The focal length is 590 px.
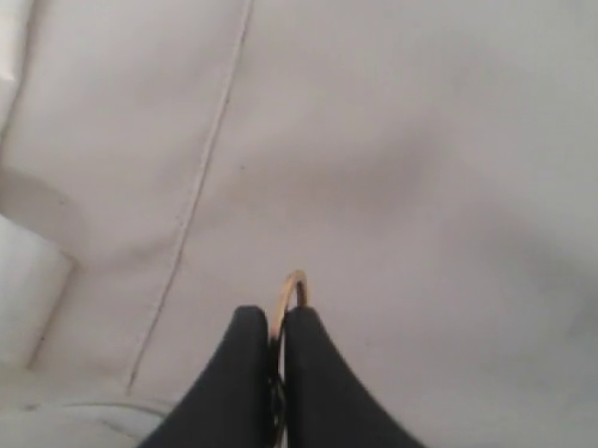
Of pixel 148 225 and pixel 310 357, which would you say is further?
pixel 148 225

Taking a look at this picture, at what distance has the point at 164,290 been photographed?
194 millimetres

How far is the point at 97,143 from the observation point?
200mm

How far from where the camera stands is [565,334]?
0.195m

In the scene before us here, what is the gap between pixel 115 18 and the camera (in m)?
0.202

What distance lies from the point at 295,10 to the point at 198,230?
0.084 metres

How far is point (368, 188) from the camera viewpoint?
19.9 cm

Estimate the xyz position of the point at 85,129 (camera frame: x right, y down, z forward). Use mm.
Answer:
(-74, -33, 200)

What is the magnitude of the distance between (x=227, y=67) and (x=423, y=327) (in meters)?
0.110

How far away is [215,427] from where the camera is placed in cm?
7.6

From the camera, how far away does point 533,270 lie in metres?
0.197

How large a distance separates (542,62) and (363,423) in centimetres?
16.6

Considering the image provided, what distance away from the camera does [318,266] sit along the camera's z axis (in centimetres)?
19.7

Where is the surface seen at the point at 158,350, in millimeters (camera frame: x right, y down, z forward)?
(-46, 41, 194)

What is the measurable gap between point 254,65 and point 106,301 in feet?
0.311

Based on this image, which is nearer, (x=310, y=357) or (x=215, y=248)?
(x=310, y=357)

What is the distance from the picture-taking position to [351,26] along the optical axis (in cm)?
20.4

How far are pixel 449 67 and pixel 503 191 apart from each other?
0.149 feet

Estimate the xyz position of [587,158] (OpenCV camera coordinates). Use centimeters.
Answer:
(9.5, -2.2, 20.1)

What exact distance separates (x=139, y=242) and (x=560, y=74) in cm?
15.3
